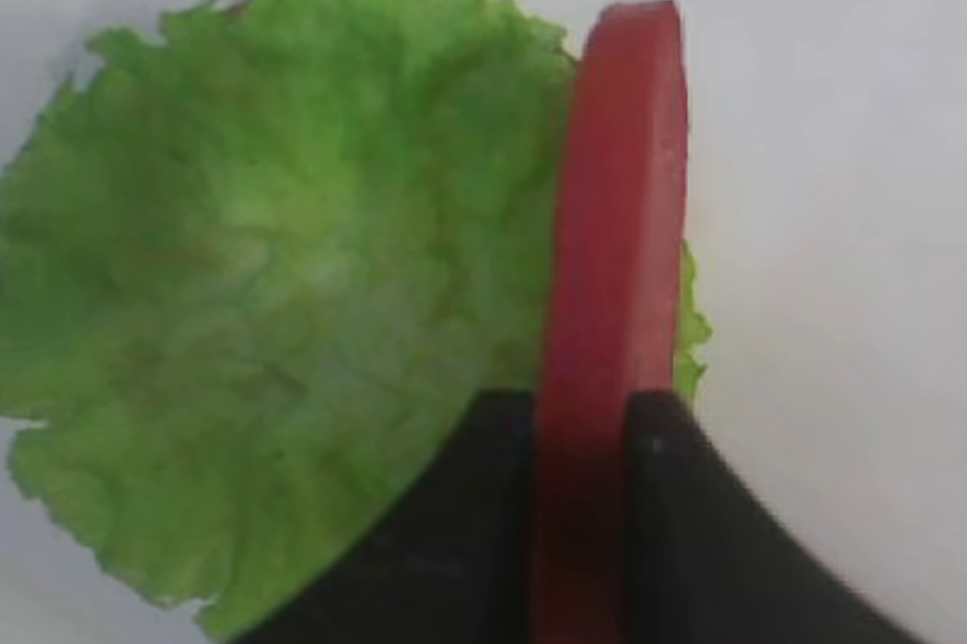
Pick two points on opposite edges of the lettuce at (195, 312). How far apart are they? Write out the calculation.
Physical size ≈ 11.6 cm
Opposite edges: (11, 473), (538, 17)
Size in the image = √((538 − 11)² + (473 − 17)²) = 697 px
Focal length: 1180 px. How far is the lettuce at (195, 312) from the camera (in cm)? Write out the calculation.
Depth = focal length × physical size / size in the image = 1180 × 11.6 / 697 = 19.6 cm
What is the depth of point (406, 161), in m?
0.19
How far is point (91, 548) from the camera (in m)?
0.20
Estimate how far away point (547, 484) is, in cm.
10.6
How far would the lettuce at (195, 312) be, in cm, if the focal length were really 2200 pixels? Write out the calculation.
Depth = focal length × physical size / size in the image = 2200 × 11.6 / 697 = 36.6 cm
